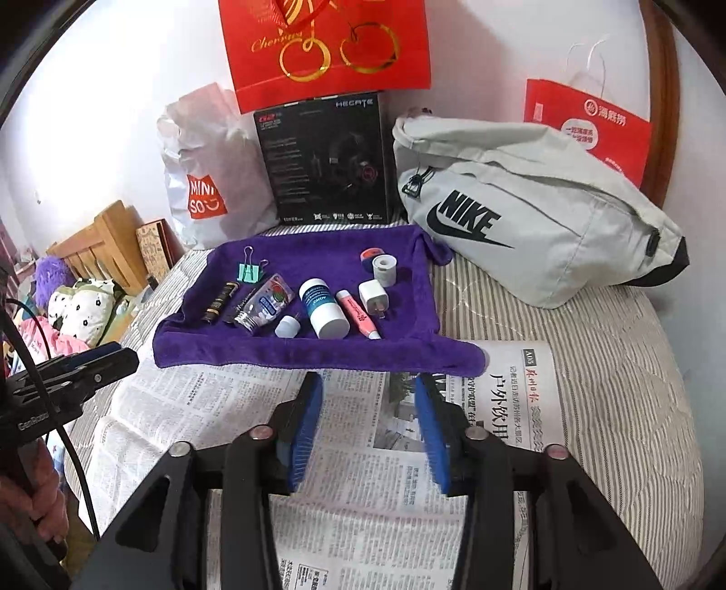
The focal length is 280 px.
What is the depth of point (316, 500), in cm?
18.7
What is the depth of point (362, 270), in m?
0.385
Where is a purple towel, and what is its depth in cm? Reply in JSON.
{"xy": [295, 354], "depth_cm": 27.5}
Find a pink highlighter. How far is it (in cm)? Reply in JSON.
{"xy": [358, 313], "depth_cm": 31.4}
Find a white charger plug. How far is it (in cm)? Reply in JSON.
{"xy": [372, 294], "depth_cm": 31.2}
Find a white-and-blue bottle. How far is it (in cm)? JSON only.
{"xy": [323, 308], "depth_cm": 29.2}
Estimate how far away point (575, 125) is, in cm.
26.0
